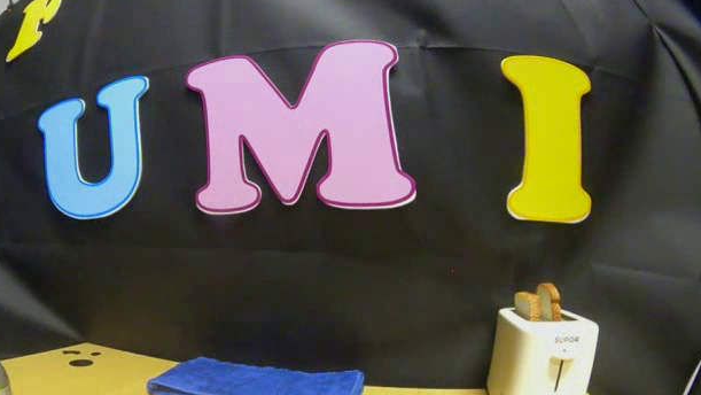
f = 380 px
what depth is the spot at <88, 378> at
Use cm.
Depth: 50.2 cm.
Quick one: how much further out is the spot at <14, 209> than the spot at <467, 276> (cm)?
By about 13.3 cm.
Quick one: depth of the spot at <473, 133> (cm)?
Looks like 57.6 cm.
